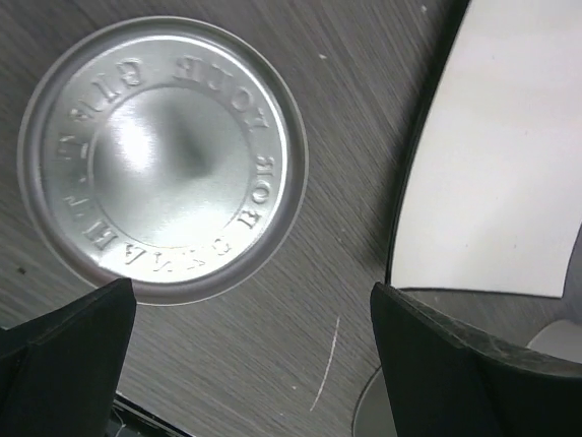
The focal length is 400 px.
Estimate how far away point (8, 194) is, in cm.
17.7
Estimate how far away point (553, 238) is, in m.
0.329
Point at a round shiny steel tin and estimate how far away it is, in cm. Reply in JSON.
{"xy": [163, 146], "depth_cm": 19.7}
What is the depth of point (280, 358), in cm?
27.2
